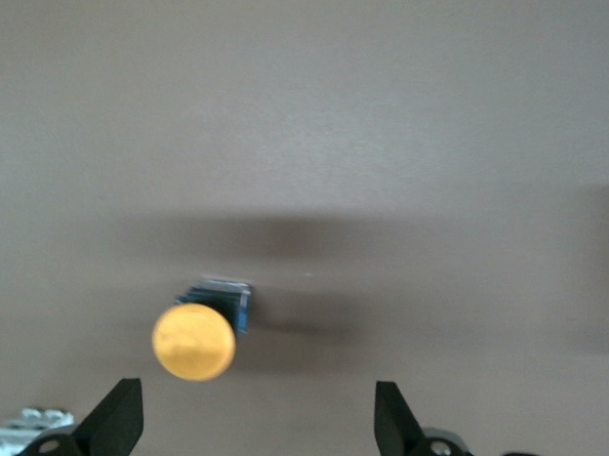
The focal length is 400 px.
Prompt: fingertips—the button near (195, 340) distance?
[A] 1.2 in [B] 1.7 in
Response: [B]

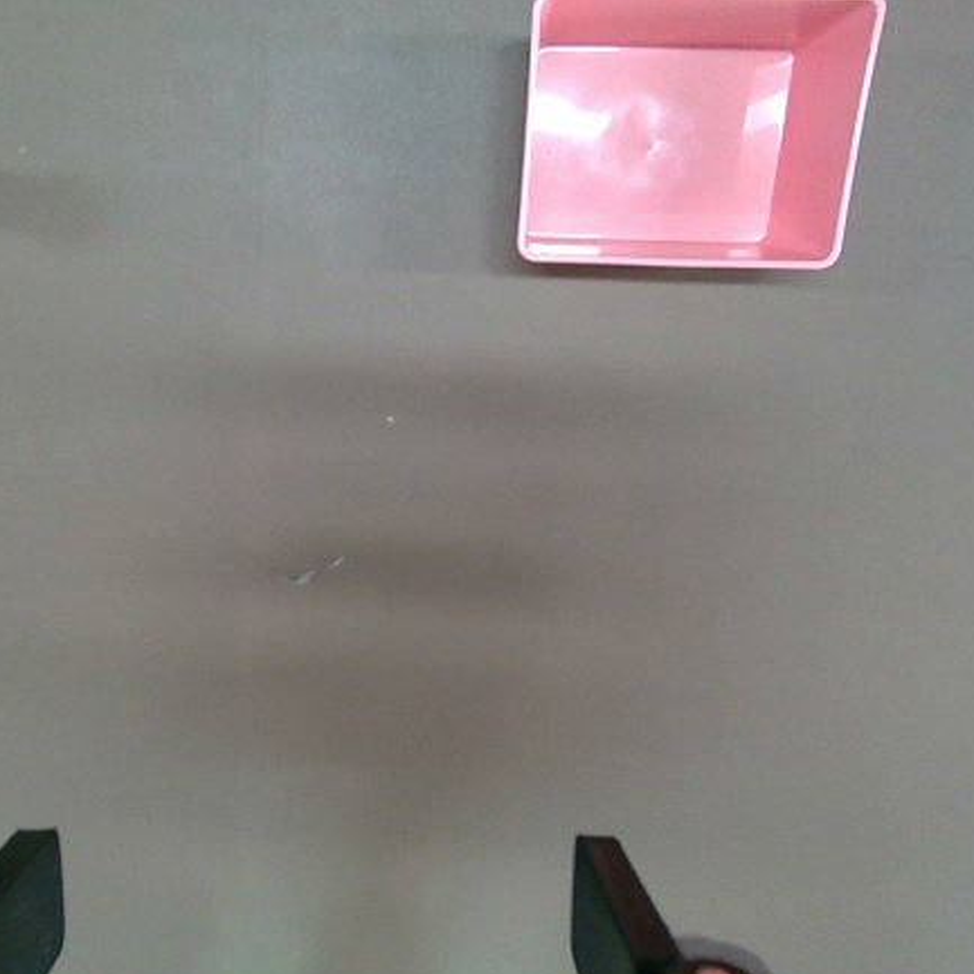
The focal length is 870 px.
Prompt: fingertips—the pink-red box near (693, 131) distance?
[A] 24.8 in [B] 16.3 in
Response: [B]

